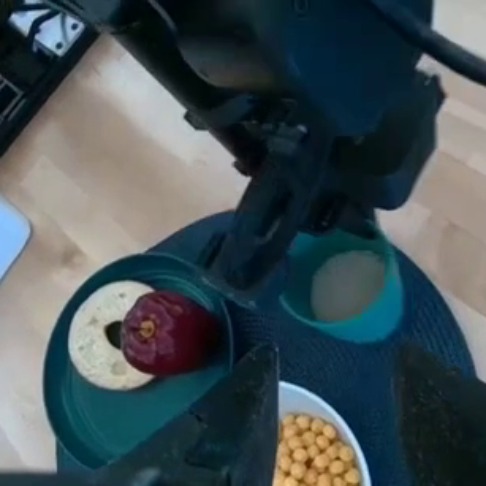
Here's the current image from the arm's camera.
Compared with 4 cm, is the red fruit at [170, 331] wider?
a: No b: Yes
b
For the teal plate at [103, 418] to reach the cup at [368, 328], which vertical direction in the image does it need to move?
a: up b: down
a
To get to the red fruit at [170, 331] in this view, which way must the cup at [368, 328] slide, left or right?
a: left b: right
a
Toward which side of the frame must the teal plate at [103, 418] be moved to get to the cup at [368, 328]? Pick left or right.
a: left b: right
b
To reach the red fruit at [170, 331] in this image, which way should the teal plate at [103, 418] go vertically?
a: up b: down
a
